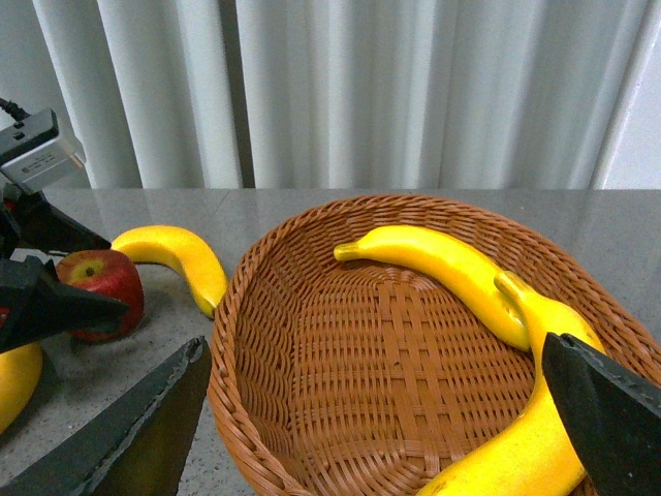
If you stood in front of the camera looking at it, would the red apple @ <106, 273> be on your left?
No
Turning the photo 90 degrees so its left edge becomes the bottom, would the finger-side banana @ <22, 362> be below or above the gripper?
Below
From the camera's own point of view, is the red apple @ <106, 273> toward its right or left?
Left
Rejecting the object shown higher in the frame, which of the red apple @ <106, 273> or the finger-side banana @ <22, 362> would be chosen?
The finger-side banana
